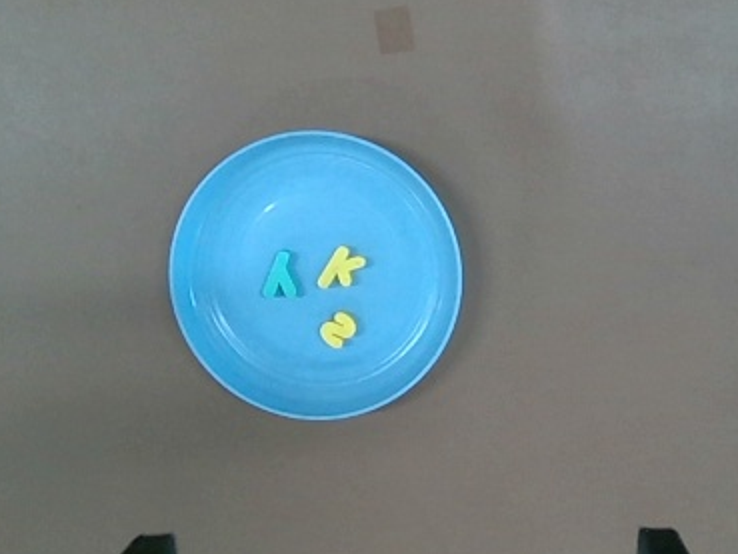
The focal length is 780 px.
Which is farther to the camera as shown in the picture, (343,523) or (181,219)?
(343,523)

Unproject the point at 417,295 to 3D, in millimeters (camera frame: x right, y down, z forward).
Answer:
(34, 12, 541)

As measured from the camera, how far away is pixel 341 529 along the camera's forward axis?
58.3 centimetres

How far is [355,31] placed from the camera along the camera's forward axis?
1.726 ft

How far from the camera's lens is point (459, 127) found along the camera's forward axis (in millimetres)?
528

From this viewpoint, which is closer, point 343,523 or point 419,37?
point 419,37

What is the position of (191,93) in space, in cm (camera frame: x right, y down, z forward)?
(-12.1, -12.7, 54.6)

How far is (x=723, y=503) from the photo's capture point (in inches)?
21.52

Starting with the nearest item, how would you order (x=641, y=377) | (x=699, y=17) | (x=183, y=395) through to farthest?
(x=699, y=17) → (x=641, y=377) → (x=183, y=395)

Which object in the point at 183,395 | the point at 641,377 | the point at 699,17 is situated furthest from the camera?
the point at 183,395

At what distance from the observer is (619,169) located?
1.703ft

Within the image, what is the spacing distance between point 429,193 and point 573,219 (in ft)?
0.340

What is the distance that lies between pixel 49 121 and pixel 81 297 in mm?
125

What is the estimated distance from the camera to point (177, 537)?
0.599 meters

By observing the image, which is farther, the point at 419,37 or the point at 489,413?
the point at 489,413

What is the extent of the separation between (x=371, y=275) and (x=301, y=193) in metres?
0.074

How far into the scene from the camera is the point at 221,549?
0.597 m

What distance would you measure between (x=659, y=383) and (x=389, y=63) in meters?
0.295

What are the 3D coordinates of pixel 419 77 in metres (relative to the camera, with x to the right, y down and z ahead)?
(0.035, -0.137, 0.526)

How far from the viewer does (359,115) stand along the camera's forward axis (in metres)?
0.535

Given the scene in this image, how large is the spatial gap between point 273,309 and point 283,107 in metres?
0.140

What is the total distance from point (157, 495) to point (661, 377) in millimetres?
378

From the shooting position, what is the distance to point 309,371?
1.827ft
